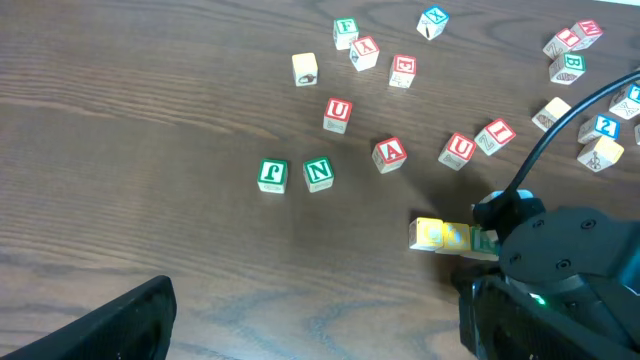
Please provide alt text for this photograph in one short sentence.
Lettered toy blocks lie scattered near a black robotic device with a cable.
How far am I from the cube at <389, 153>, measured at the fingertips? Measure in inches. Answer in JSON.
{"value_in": 12.3}
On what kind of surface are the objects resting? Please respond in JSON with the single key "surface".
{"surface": "brown wood-grain surface"}
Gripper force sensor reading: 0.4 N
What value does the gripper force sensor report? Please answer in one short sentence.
The gripper force sensor reports 0.4 N.
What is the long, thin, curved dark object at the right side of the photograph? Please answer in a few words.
A cable
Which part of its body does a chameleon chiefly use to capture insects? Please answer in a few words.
Its long, sticky tongue
